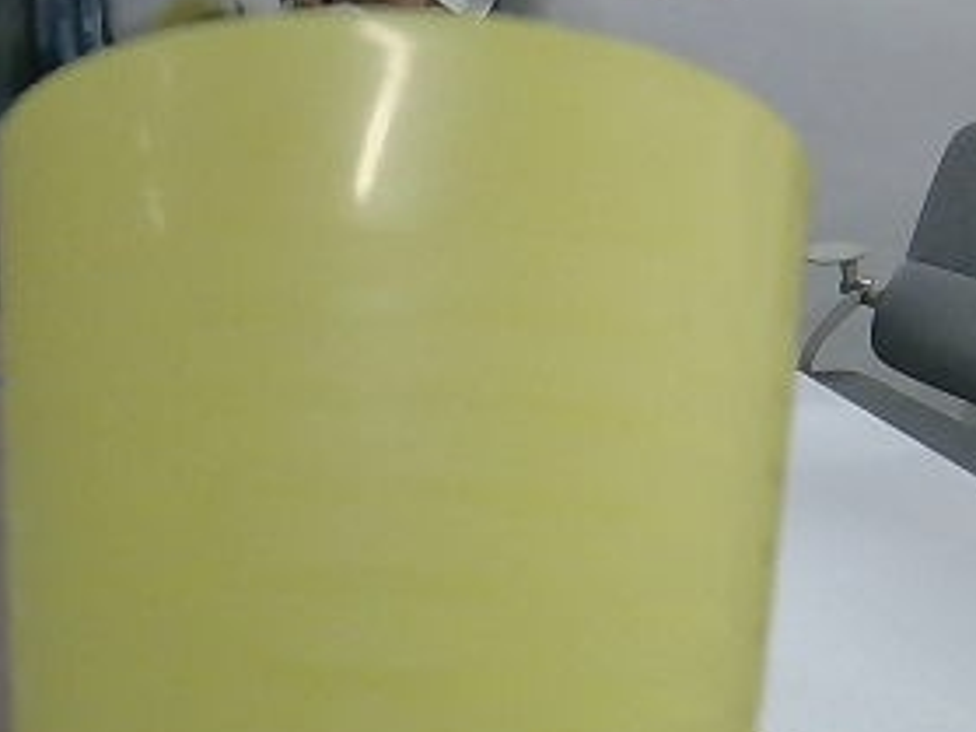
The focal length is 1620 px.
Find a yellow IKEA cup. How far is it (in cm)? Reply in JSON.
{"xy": [404, 306], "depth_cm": 12.7}
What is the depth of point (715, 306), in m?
0.14
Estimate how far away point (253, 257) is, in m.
0.13
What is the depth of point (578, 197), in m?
0.13
